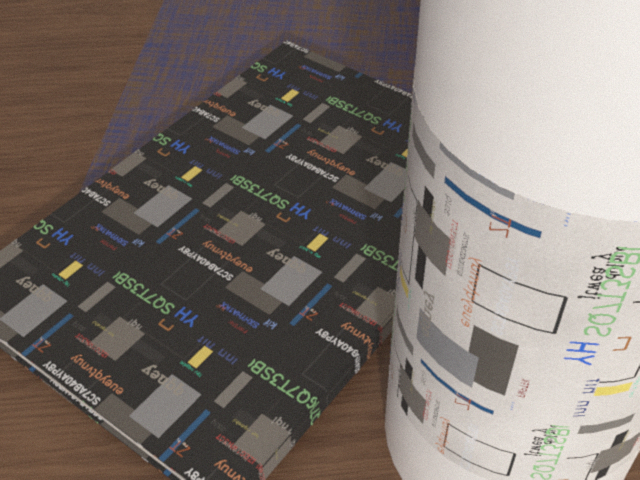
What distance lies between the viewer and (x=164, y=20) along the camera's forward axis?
49.4cm

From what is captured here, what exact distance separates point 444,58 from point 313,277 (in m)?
0.183

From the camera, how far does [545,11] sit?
0.456 ft

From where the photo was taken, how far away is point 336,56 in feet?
1.530

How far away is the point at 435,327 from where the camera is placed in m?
0.219

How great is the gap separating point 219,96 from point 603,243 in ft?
0.946

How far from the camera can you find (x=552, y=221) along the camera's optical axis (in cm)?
16.8

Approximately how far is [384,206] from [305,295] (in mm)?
61

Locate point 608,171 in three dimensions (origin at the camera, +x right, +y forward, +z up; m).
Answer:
(0.054, 0.155, 0.013)

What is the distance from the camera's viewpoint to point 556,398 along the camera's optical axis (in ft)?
0.690

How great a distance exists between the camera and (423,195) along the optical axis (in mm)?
198

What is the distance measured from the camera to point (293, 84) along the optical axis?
1.410 feet

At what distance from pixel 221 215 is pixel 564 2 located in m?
0.246

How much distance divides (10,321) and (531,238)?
229mm

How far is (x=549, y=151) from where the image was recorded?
0.157m

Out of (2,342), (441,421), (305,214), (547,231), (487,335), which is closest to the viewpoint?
(547,231)

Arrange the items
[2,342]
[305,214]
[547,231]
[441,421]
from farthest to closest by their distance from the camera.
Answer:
[305,214] > [2,342] > [441,421] > [547,231]

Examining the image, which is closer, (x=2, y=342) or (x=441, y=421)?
(x=441, y=421)

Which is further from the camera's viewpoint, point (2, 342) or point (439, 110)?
point (2, 342)

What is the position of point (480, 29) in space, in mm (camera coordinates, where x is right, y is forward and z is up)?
(30, 152, 39)

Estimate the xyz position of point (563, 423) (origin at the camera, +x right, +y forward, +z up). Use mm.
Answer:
(65, 219, -49)

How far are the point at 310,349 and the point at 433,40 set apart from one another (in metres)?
0.170
